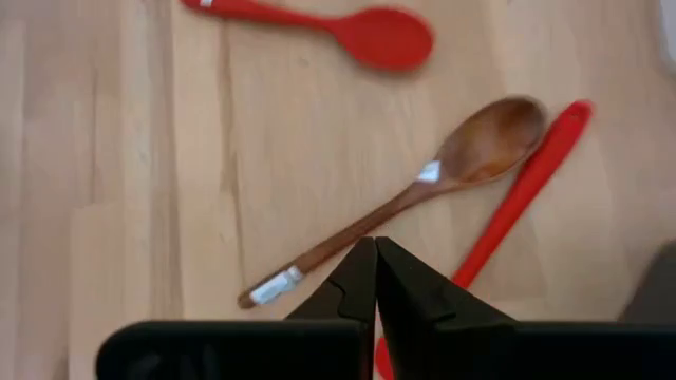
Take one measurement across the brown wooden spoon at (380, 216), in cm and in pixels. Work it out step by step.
Real span ≈ 22.2 cm
Opposite edges: (244, 307), (542, 109)
Span in pixels = √((542 - 244)² + (307 - 109)²) = 358 px
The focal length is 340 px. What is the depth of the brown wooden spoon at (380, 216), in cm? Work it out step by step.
Distance = focal length · real span / span in pixels = 340 · 22.2 / 358 = 21.1 cm
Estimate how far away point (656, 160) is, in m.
0.200
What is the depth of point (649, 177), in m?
0.199
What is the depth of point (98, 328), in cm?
24.3
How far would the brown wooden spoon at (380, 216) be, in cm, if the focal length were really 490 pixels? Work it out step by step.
Distance = focal length · real span / span in pixels = 490 · 22.2 / 358 = 30.4 cm
